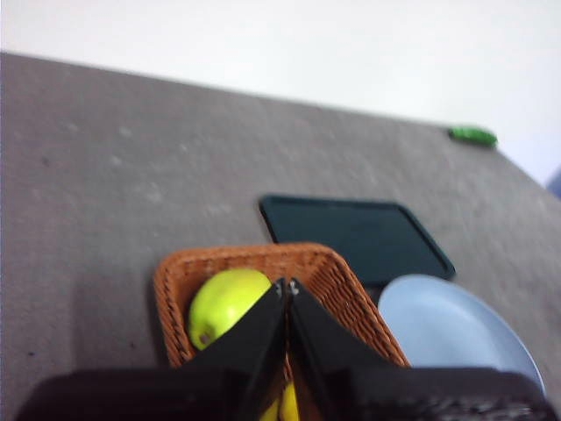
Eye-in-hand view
the green apple at column 229, row 294 lateral offset from jaws:
Left 5 cm
the brown wicker basket at column 312, row 263 offset left or right of the jaws:
Right 3 cm
fingers-to-green apple at column 229, row 294 vertical offset, tool frame:
Down 10 cm
the brown wicker basket at column 312, row 263 approach depth from the jaw tips:
26 cm
